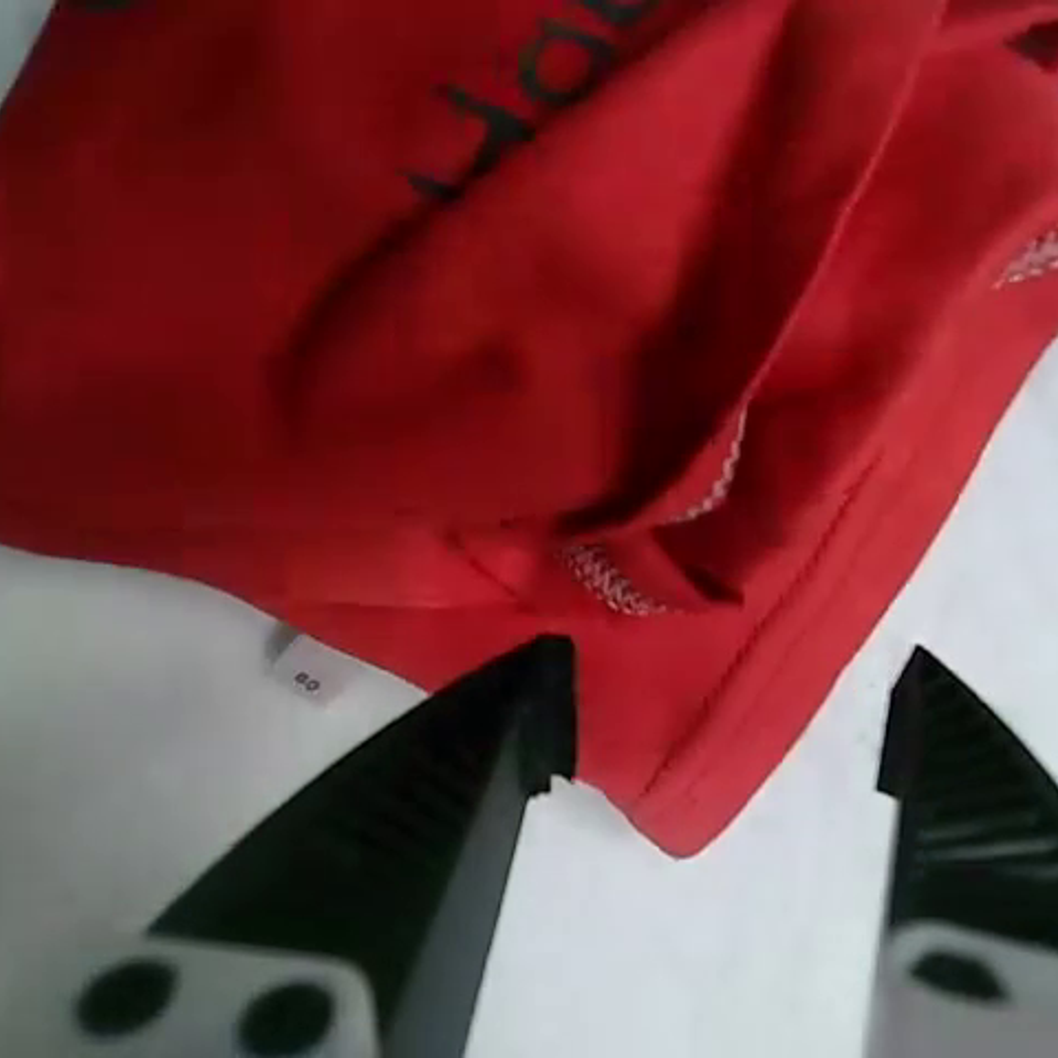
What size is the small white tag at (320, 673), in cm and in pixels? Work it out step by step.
Actual size ≈ 1.4 cm
Edges: (281, 654), (348, 687)
Apparent size = sqrt((348 - 281)^2 + (687 - 654)^2) = 75 px
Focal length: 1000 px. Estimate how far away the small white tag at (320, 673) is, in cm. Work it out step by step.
Depth = focal length * actual size / apparent size = 1000 * 1.4 / 75 = 18.7 cm
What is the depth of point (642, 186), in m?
0.154
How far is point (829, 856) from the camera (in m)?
0.194
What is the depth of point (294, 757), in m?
0.189
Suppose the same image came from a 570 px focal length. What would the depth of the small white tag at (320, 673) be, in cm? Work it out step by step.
Depth = focal length * actual size / apparent size = 570 * 1.4 / 75 = 10.6 cm
